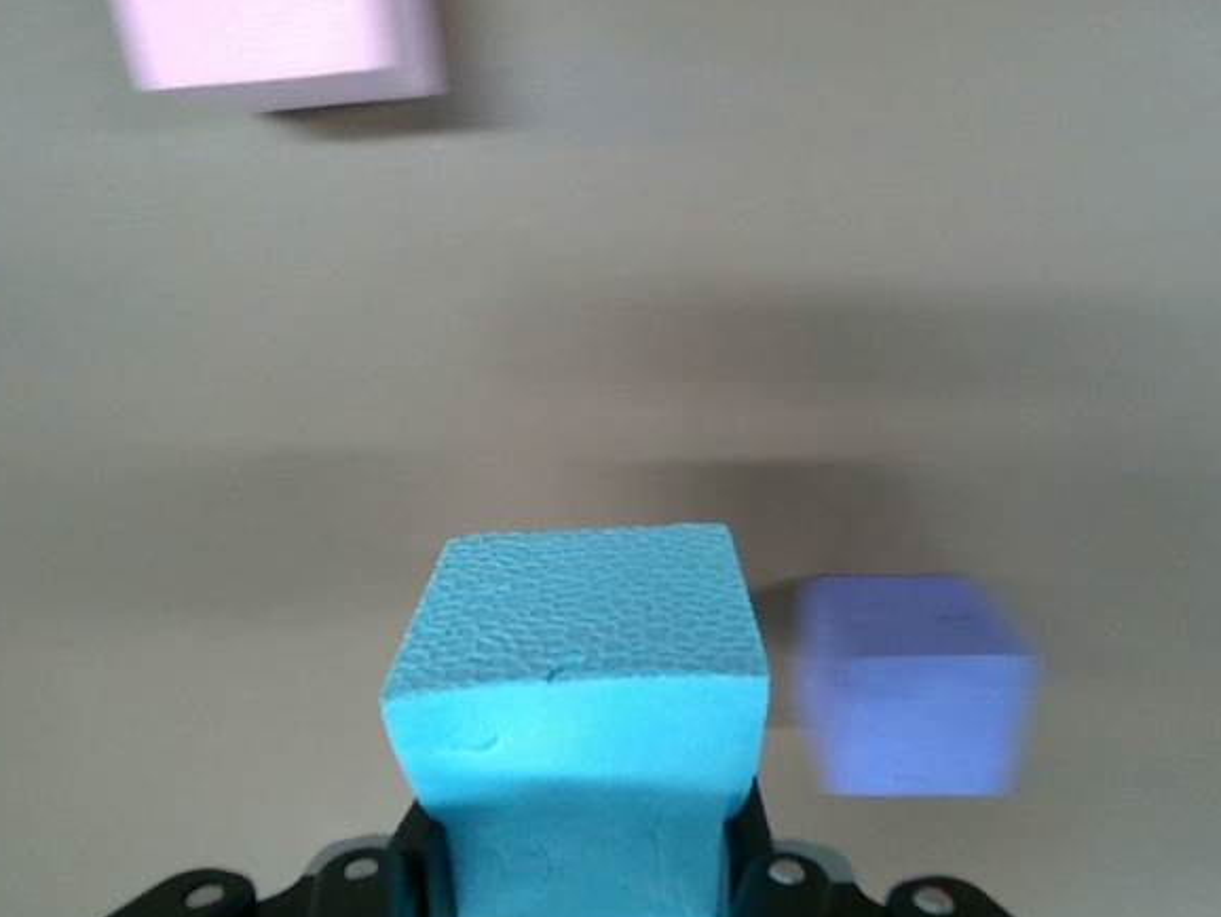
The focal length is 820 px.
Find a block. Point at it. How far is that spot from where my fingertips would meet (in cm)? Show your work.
Where the fingertips would meet: at (599, 801), depth: about 16.4 cm
Block: at (913, 675), depth: about 27.6 cm
Ahead = object depth - fingertip depth = 27.6 - 16.4 = 11.2 cm
Right of the fingertips: about 9.9 cm
Down from the fingertips: about -0.2 cm
Distance = sqrt(ahead^2 + right^2 + down^2) = sqrt(11.2^2 + 9.9^2 + (-0.2)^2) = 14.9 cm
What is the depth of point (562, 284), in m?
0.285
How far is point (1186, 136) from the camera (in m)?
0.269
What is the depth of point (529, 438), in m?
0.306
